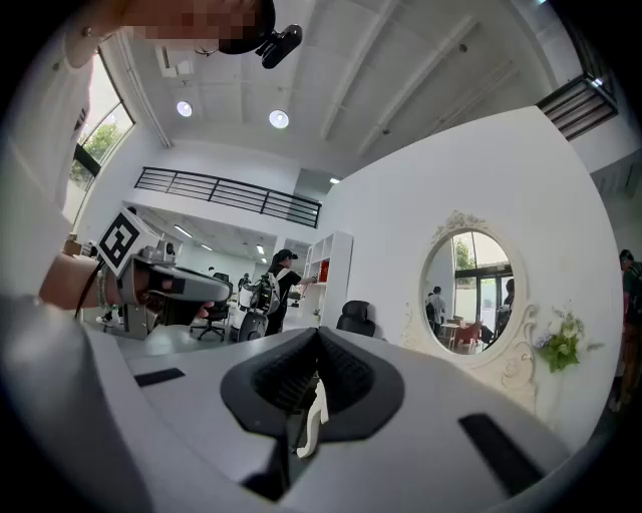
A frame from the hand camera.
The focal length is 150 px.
Estimate how far from the lens the surface at (294, 139) is. Use meters. A rough figure will do. Answer: The z-distance from the camera to the surface at (294, 139) is 4.1 m.
How far does the surface at (393, 220) lie from the point of view of this shot, in meters? A rough figure will do. Answer: The estimated depth of the surface at (393, 220) from the camera is 1.2 m.
How far away from the viewer does the surface at (203, 337) sit, in meters? A rough figure will do. Answer: Looking through the camera, the surface at (203, 337) is about 2.0 m away.
Give the depth of the surface at (202, 162) relative to the camera. Use meters. A rough figure will do. Answer: Relative to the camera, the surface at (202, 162) sits at a depth of 3.7 m.
Distance, the surface at (203, 337) to the surface at (337, 287), in meters? A rough figure will do. Answer: Going straight from the surface at (203, 337) to the surface at (337, 287) covers 2.5 m.
How far away does the surface at (337, 287) sit from the point where this was shot, in meters? A rough figure will do. Answer: The surface at (337, 287) sits 1.7 m from the camera.
Can you tell how far the surface at (374, 254) is from the camera, in meters? A rough figure will do. Answer: The surface at (374, 254) lies at roughly 1.4 m from the camera.
